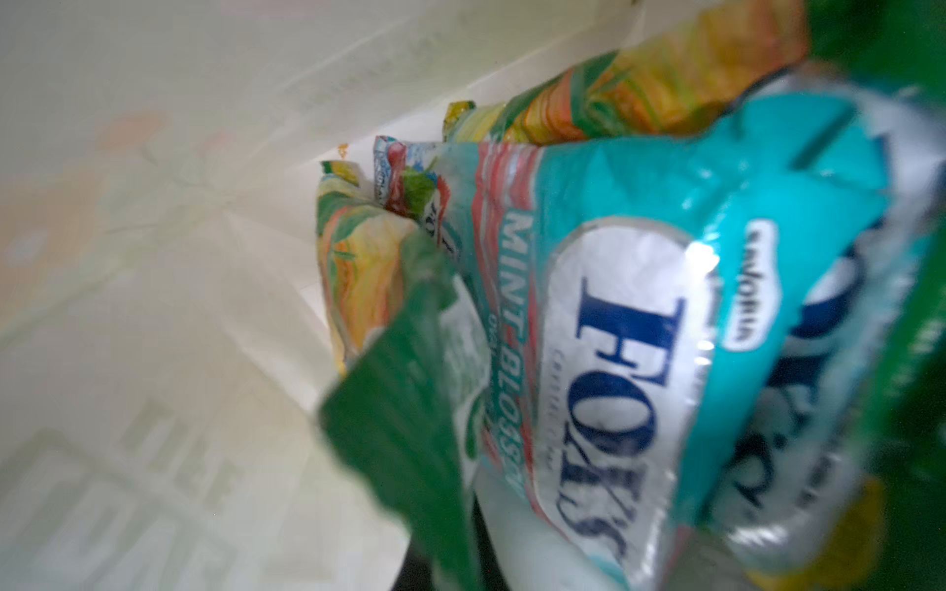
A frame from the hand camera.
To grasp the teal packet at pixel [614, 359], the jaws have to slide right.
